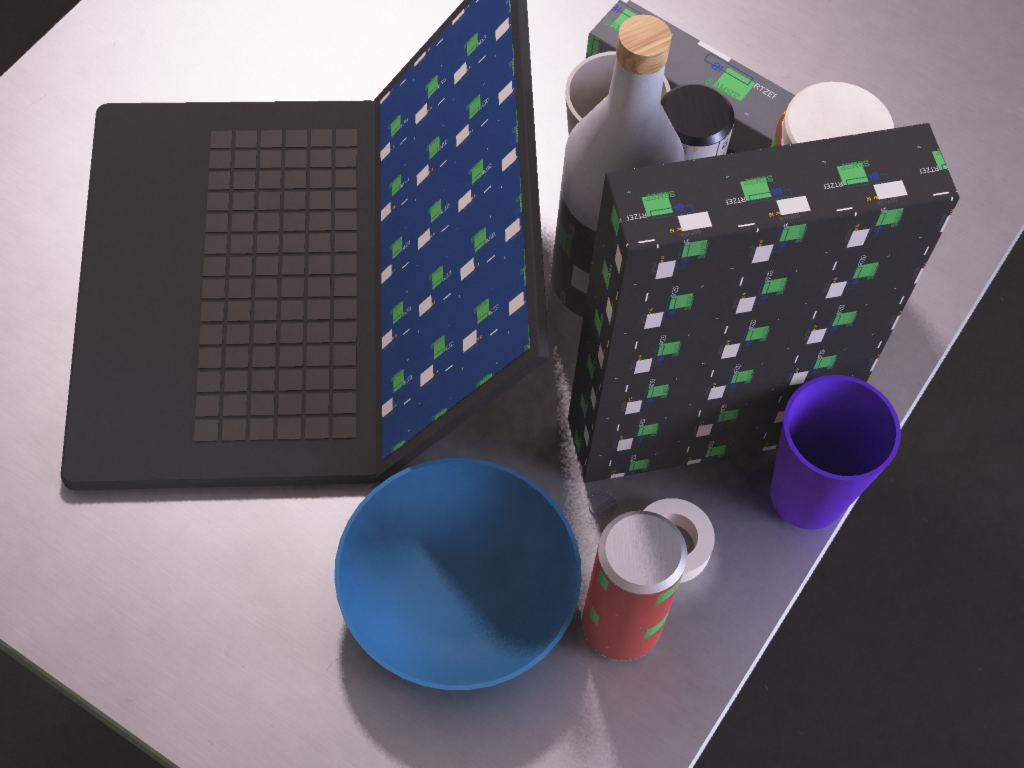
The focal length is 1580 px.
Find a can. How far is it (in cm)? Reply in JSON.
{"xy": [633, 584], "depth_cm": 92.4}
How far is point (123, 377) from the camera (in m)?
1.111
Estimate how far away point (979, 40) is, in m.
1.297
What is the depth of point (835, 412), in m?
1.054
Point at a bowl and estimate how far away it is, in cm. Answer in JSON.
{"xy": [457, 574], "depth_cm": 106.0}
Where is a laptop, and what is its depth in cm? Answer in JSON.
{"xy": [309, 273], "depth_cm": 115.5}
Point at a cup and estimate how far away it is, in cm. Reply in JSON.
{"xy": [834, 443], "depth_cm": 108.2}
